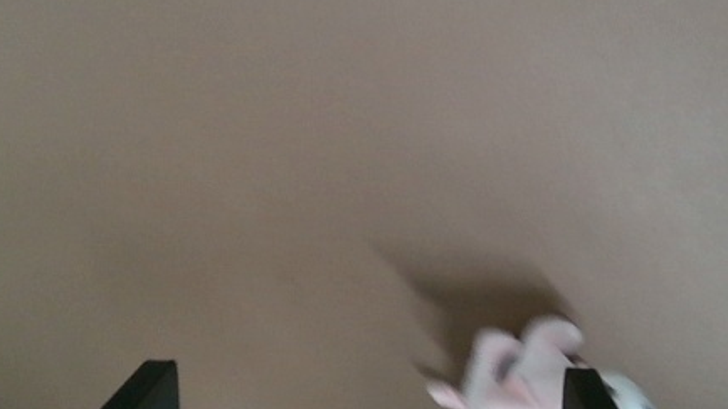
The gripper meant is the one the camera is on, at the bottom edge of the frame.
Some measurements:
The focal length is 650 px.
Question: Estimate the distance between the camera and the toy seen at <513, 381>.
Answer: About 53.2 centimetres

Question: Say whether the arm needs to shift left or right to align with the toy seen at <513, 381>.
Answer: Right

